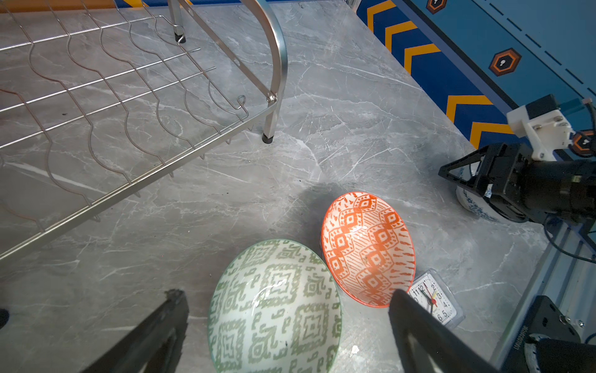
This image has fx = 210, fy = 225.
<question>Suppose the dish rack near 50,153 gets nudged to the left in the picture; would it end up more centred?</question>
<answer>No</answer>
<question>To centre the dish rack near 50,153 in view, should the wrist camera pan right or left?</question>
<answer>Left</answer>
